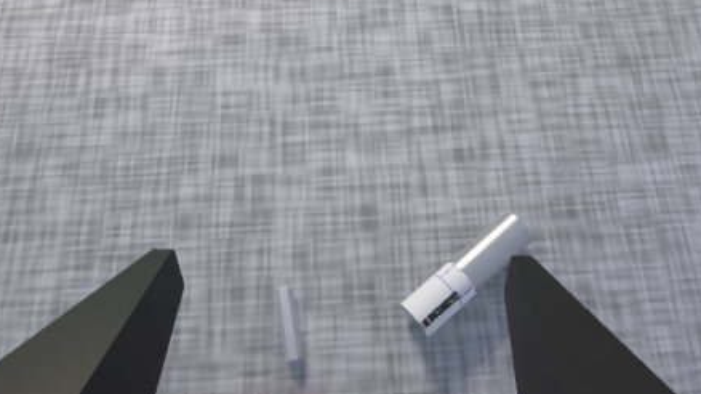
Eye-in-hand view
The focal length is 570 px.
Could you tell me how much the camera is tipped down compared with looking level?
72°

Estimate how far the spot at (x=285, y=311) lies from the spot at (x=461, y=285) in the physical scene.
7.8 cm

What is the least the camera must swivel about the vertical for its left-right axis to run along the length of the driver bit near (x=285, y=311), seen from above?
79°

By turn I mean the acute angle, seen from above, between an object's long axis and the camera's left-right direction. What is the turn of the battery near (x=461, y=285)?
39°

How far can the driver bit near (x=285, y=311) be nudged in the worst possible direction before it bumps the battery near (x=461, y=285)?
4.6 cm

